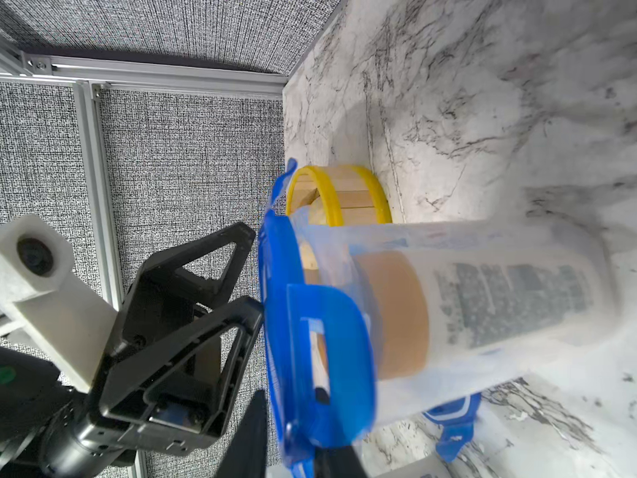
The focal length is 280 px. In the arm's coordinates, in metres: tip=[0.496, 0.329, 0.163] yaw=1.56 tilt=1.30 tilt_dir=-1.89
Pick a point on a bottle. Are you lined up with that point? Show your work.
Bottle: pixel (510, 307)
Where the gripper would land, going straight down: (545, 355)
Error right in the image ≈ 0.007 m, ignoring height (the point only appears left of the landing spot because of the viewpoint)
Error up in the image ≈ 0.027 m
Image right, in the arm's axes = (cos(yaw), sin(yaw)) = (cos(1.56), sin(1.56)) = (0.011, 1.000)
Image up, in the arm's axes = (-sin(yaw), cos(yaw)) = (-1.000, 0.011)
Move = error right × image right + error up × image up = 0.007 × (0.011, 1.000) + 0.027 × (-1.000, 0.011) = (-0.027, 0.007) m
Goal = tip + move = (0.496, 0.329) + (-0.027, 0.007) = (0.469, 0.336) m
Distance to move = √((-0.027)² + 0.007²) = 0.028 m
Lined up (within 0.02 m)? 0.028 ≥ 0.02, so no
